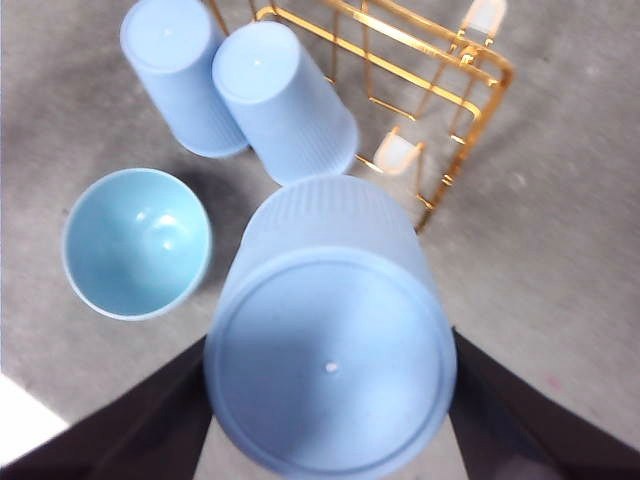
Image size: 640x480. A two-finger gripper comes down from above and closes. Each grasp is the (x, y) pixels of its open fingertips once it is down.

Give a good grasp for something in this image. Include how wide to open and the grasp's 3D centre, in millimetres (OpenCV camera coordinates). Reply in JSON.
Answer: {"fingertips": [[165, 259], [195, 321]], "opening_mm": 60, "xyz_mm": [-125, 44, 383]}

